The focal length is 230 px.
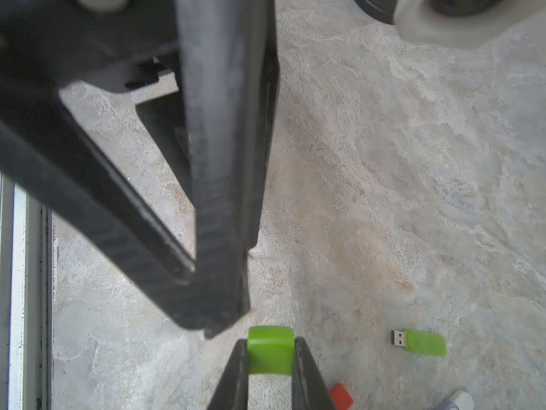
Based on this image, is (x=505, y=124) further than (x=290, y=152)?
Yes

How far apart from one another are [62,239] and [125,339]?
0.10 metres

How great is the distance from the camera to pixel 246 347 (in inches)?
3.20

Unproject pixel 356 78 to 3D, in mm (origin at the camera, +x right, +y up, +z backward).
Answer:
(112, 157, -321)

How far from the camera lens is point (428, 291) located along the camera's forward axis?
0.24 meters

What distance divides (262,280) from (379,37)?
0.37 m

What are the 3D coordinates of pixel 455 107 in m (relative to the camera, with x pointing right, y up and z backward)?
(0.257, 0.127, -0.336)

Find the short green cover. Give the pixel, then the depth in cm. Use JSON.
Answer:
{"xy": [270, 348], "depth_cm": 8.0}

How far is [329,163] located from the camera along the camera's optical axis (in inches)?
10.68

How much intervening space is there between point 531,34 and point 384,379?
57.6 cm

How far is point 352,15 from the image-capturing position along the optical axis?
35.9cm

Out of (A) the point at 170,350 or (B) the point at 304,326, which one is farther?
(B) the point at 304,326

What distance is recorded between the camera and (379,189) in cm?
27.2

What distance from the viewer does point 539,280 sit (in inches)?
10.76

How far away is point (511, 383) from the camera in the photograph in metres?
0.23

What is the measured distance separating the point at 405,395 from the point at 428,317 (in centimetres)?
7.2

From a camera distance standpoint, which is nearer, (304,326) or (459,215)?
(304,326)

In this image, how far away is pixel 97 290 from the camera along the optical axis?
0.620 feet
